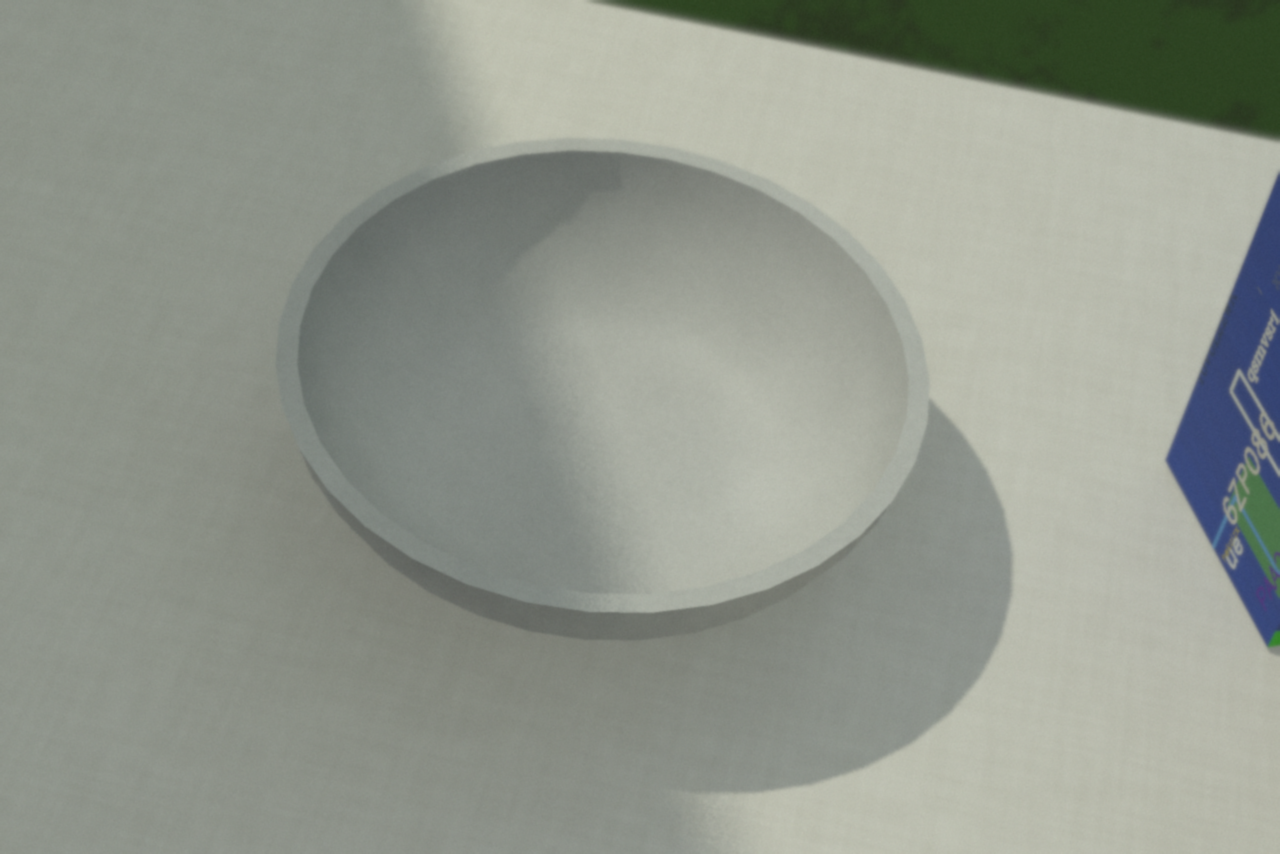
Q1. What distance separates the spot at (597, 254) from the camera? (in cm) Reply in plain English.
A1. About 35.4cm from the camera.

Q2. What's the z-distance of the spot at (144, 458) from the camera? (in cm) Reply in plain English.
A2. The spot at (144, 458) sits about 33.5cm away.

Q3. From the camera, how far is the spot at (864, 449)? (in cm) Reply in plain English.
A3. Maybe 32.6cm.

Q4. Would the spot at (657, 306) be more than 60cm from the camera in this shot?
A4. no

